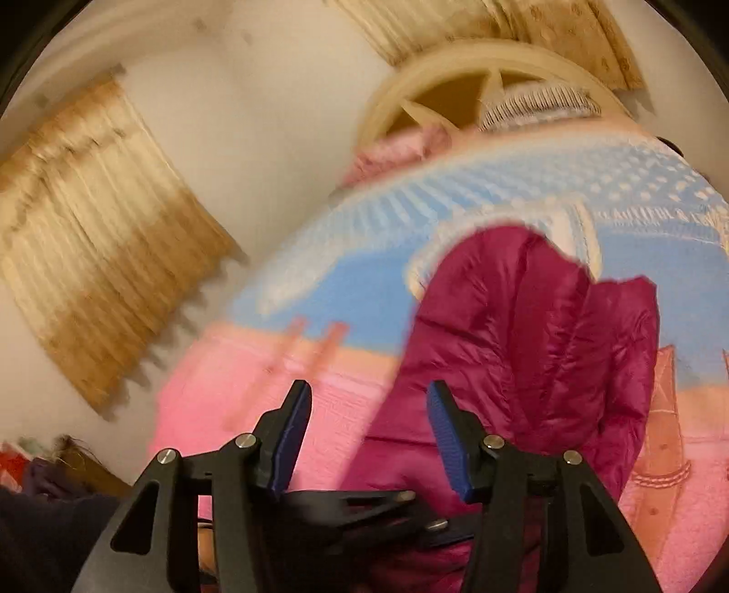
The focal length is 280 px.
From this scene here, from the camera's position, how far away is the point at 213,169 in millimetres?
1599

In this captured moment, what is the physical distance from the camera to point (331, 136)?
178.9 centimetres

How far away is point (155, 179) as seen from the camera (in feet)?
4.13

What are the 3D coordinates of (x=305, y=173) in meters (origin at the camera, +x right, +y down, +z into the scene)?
(-0.539, -1.216, 2.171)

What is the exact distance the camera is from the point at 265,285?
3.074 ft

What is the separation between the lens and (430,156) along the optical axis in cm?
112.2

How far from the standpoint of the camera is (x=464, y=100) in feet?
3.79

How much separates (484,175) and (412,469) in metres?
0.78

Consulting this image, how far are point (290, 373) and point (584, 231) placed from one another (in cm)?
55.4

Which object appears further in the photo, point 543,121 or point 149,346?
point 149,346

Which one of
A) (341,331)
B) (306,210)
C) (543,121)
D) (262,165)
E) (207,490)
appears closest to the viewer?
(207,490)

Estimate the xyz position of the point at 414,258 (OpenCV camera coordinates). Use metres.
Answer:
(0.090, -0.108, 0.535)

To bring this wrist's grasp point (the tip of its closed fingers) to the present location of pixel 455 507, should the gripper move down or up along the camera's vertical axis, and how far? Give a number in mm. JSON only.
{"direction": "down", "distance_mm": 79}

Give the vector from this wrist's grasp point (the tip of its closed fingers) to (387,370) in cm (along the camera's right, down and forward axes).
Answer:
(2.5, 3.8, 23.8)

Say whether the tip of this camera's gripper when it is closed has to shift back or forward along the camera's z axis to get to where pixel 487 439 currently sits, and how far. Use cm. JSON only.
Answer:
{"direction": "back", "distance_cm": 5.4}

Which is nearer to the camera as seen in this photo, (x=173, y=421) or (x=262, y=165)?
(x=173, y=421)

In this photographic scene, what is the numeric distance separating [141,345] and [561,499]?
6.204 ft

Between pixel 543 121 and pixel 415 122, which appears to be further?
pixel 415 122

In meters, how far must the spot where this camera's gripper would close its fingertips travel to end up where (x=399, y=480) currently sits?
0.08

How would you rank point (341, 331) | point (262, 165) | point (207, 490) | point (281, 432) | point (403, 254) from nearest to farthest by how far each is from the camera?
point (207, 490) → point (281, 432) → point (341, 331) → point (403, 254) → point (262, 165)

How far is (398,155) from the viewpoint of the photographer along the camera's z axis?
1.14 m

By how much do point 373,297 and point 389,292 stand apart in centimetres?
3.4

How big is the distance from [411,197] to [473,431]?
831 mm

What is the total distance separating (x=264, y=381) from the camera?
0.50m

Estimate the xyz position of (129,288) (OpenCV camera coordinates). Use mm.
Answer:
(-1405, -150, 1199)

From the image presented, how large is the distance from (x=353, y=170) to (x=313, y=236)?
529 millimetres

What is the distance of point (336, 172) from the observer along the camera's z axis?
2.02 m
